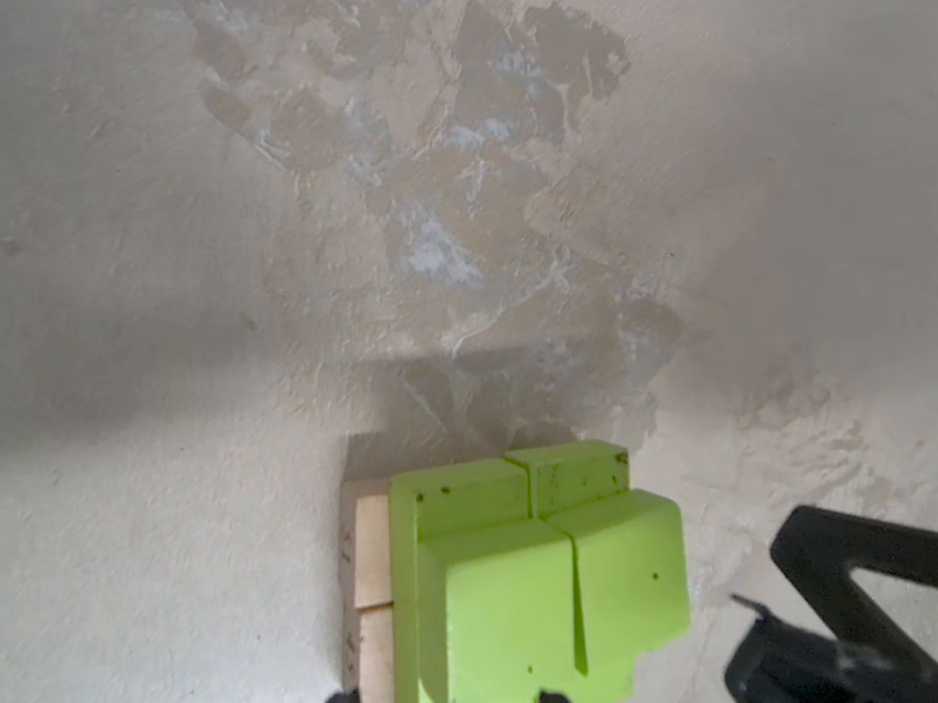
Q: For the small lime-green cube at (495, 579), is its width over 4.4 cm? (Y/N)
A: N
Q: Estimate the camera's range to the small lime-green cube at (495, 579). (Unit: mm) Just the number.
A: 128
